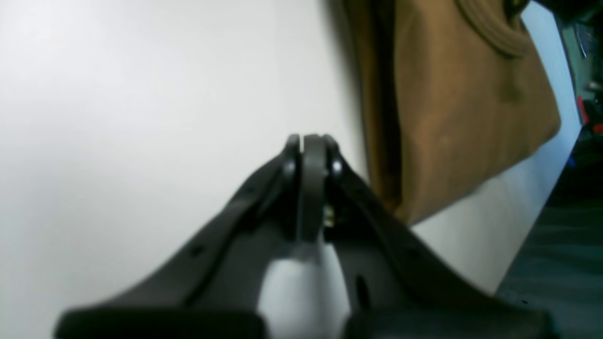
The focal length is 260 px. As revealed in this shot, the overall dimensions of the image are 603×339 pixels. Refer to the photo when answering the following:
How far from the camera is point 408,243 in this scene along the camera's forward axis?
66mm

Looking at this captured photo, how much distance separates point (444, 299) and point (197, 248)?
0.186 ft

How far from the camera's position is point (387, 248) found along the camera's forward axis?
6.3cm

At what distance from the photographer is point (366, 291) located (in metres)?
0.07

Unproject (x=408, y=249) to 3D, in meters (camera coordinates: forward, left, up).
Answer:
(0.064, -0.026, -0.019)

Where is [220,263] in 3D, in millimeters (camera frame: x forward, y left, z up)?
(61, 21, -22)

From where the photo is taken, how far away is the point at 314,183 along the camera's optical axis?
9.5cm

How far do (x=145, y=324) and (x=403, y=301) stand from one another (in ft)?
0.16

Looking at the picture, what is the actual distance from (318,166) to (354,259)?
0.112 ft

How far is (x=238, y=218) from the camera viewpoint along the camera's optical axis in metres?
0.07

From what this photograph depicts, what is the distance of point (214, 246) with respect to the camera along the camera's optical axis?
0.211 ft

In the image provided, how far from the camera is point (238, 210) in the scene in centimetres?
7.7

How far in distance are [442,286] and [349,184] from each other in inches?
1.65

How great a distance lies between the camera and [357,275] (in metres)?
0.08

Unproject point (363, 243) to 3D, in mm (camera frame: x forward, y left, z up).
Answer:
(76, -17, -21)

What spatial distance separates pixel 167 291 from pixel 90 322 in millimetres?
14

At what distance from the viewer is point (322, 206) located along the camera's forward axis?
0.319 ft
